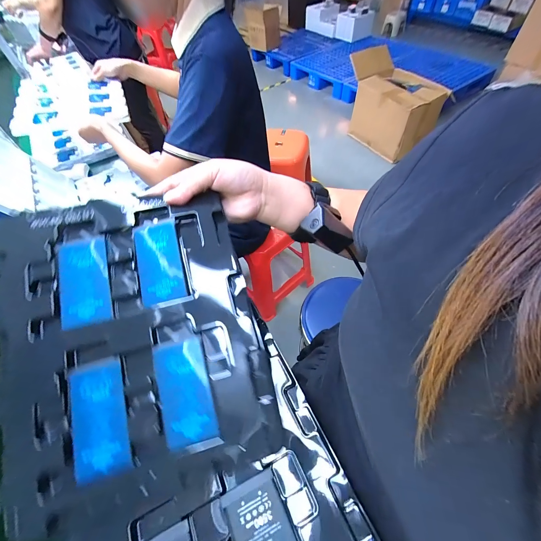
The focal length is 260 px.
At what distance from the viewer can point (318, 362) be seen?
0.401 meters

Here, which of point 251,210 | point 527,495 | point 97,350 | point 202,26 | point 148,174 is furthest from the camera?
point 148,174

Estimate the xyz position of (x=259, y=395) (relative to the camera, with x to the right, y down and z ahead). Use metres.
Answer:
(-0.010, 0.109, 0.224)

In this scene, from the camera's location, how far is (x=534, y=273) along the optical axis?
0.124 m

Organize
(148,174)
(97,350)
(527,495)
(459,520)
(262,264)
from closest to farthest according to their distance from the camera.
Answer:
(527,495) → (459,520) → (97,350) → (148,174) → (262,264)

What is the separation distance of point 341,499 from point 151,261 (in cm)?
26.7

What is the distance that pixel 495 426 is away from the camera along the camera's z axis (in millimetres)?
125

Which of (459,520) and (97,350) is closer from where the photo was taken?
(459,520)

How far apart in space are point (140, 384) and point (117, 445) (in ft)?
0.155

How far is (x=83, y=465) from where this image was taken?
0.670ft

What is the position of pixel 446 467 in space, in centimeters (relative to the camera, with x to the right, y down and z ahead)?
(9.8, 10.9, 14.2)

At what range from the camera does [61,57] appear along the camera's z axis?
1418 millimetres

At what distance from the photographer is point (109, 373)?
22.6 cm

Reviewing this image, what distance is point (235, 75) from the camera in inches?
24.90

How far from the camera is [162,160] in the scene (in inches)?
22.28

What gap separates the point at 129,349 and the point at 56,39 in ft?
6.039

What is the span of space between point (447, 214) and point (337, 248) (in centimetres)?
16.3

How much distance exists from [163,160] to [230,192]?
37.2 cm

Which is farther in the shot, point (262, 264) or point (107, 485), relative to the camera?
point (262, 264)

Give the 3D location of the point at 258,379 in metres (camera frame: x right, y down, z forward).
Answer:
(-0.011, 0.099, 0.230)

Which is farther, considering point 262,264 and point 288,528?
point 262,264

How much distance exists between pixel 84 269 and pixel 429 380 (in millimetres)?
298

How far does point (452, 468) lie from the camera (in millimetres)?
140
